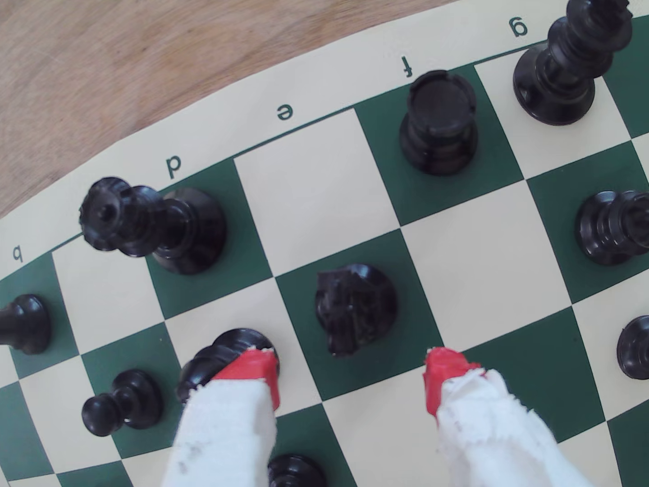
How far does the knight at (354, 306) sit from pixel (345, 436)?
5.2 centimetres
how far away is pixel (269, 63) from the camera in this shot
16.2 centimetres
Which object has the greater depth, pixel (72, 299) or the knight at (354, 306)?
pixel (72, 299)
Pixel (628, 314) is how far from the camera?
13.8 centimetres
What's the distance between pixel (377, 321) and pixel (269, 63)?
8.4 centimetres
